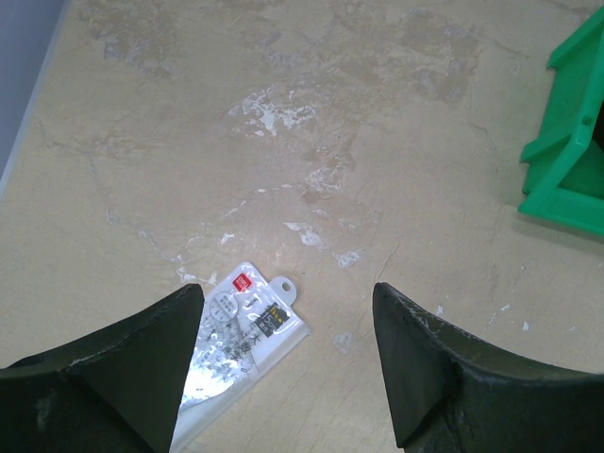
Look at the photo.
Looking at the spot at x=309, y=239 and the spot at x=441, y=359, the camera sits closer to the spot at x=441, y=359.
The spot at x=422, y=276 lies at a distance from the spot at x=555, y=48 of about 9.4 inches.
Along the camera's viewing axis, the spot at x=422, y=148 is 12.7 inches out.
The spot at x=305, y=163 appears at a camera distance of 12.8 inches.
